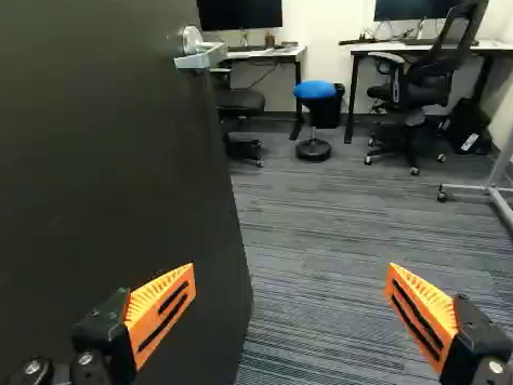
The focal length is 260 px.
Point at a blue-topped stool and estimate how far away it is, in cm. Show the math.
Position in the image: (321, 96)
Opposite edges: (308, 159), (321, 80)
Size in the image = sqrt((321 - 308)^2 + (159 - 80)^2) = 80 px
Actual size ≈ 60.9 cm
Distance = focal length * actual size / size in the image = 260 * 60.9 / 80 = 197.9 cm
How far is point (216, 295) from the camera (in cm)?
71.1
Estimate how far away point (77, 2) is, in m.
0.26
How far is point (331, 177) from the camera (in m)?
2.01
